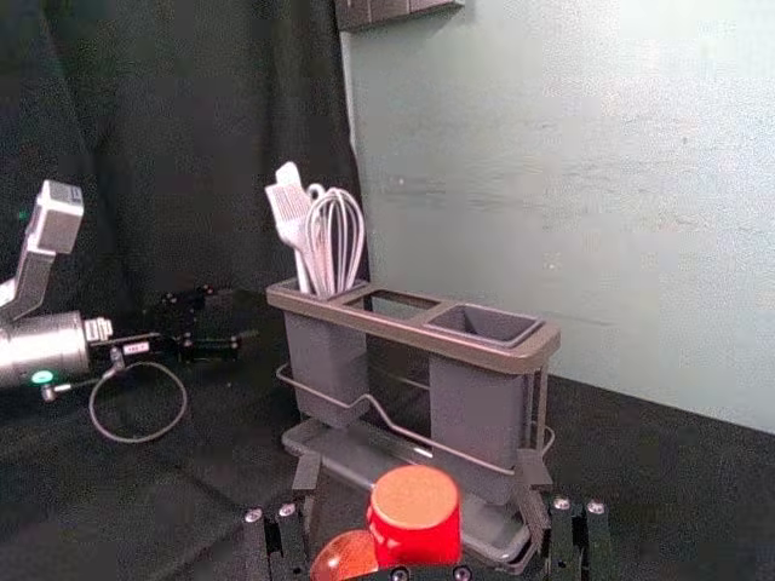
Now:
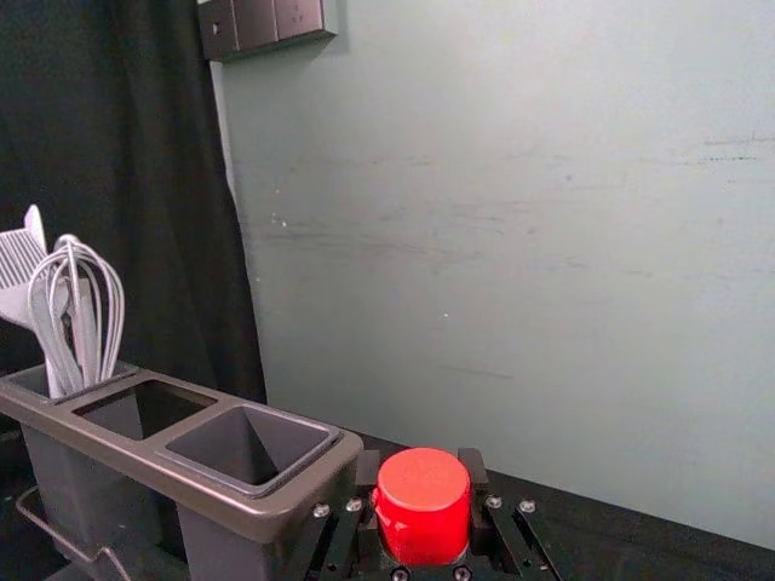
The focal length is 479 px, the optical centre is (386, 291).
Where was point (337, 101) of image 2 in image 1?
[459, 68]
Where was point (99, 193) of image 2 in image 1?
[249, 152]
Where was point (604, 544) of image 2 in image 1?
[708, 443]
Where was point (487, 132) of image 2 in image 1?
[606, 97]
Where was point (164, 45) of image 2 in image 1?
[303, 19]
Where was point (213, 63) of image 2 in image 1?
[343, 33]
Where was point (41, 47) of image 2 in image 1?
[211, 28]
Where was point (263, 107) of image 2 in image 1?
[387, 73]
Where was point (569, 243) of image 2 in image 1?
[679, 202]
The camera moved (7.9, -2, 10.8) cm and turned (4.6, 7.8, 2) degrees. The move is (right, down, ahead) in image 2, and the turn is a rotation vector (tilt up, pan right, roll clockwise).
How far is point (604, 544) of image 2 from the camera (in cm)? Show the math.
Same point in image 1: (708, 443)
Lens distortion: small
Corrected for the turn = (708, 443) rotated by (-4.6, -7.8, -2) degrees = (633, 463)
Shift in y = 463 - 544 = -81 px
Pixels from centre = 463 - 291 = 172 px
Depth = (focal length × move down - pixels from centre × move ahead) / shift = (479 × (-2) - 172 × 10.8) / (-81) = (-958 - 1857.6) / (-81) = -2815.6 / (-81) = 34.8 cm
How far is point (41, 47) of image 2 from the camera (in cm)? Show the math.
Same point in image 1: (211, 28)
Lens distortion: small
Corrected for the turn = (211, 28) rotated by (-4.6, -7.8, -2) degrees = (133, 69)
Shift in x = 133 - 41 = 92 px
Pixels from centre = 133 - 386 = -253 px
Depth = (focal length × move right - pixels from centre × move ahead) / shift = (479 × 7.9 - (-253) × 10.8) / 92 = (3784.1 - (-2732.4)) / 92 = 6516.5 / 92 = 70.8 cm
